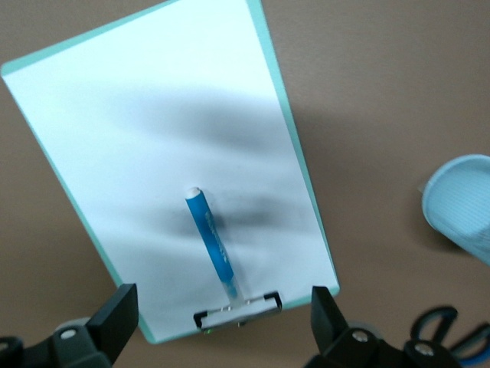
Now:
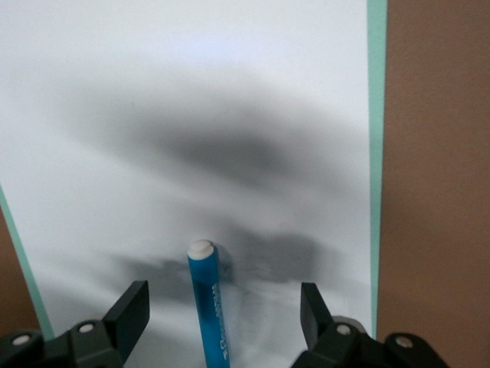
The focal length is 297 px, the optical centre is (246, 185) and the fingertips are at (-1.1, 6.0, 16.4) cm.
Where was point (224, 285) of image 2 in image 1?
[214, 214]
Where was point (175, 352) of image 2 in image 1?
[194, 266]
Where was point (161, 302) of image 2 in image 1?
[178, 234]
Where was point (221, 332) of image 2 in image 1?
[218, 244]
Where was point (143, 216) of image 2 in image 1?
[154, 179]
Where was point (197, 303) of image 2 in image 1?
[199, 227]
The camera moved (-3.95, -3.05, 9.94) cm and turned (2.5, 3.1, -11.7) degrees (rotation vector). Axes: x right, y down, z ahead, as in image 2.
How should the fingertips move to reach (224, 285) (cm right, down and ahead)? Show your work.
Same point in image 1: (214, 214)
Lens distortion: small
Corrected for the turn = (214, 214) rotated by (-2.5, -3.1, 11.7) degrees = (191, 218)
Shift in y = 218 - 285 = -67 px
Pixels from centre = 218 - 185 = 33 px
Depth = (focal length * move down - pixels from centre * move ahead) / shift = (297 * (-3.05) - 33 * 9.94) / (-67) = (-905.85 - 328.02) / (-67) = -1233.87 / (-67) = 18.4 cm
Right of the camera = (x - centre x) * depth / focal length = (224 - 246) * 18.4 / 297 = -1.4 cm
Down from the camera = (y - centre y) * depth / focal length = (285 - 185) * 18.4 / 297 = 6.2 cm
Offset = (right, down, depth) - fingertips = (-1.4, 6.2, 18.4) - (-1.1, 6.0, 16.4) = (-0.3, 0.2, 2.0) cm
Between the fingers? no
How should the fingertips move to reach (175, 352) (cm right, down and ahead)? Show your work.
Same point in image 1: (194, 266)
Lens distortion: small
Corrected for the turn = (194, 266) rotated by (-2.5, -3.1, 11.7) degrees = (159, 267)
Shift in y = 267 - 352 = -85 px
Pixels from centre = 267 - 185 = 82 px
Depth = (focal length * move down - pixels from centre * move ahead) / shift = (297 * (-3.05) - 82 * 9.94) / (-85) = (-905.85 - 815.08) / (-85) = -1720.93 / (-85) = 20.2 cm
Right of the camera: about -4.9 cm
Down from the camera: about 11.5 cm
Offset = (right, down, depth) - fingertips = (-4.9, 11.5, 20.2) - (-1.1, 6.0, 16.4) = (-3.8, 5.5, 3.8) cm
Between the fingers? no
